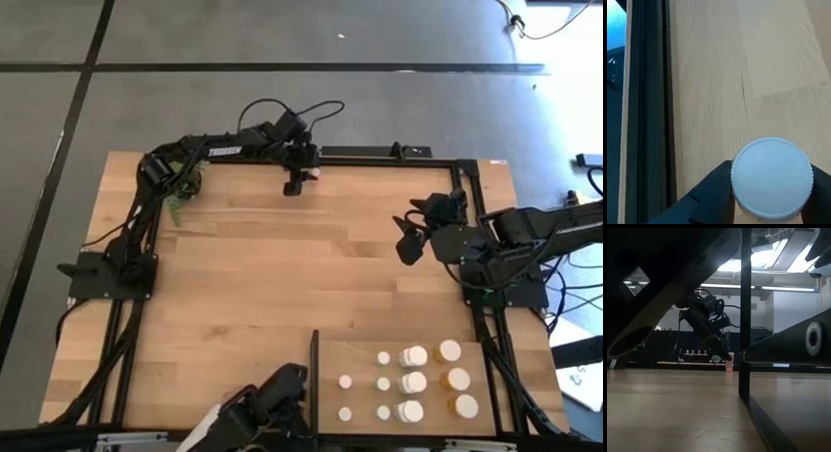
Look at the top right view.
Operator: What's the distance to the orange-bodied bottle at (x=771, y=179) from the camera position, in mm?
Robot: Around 85 millimeters
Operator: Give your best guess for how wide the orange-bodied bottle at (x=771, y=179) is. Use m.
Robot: Around 0.026 meters
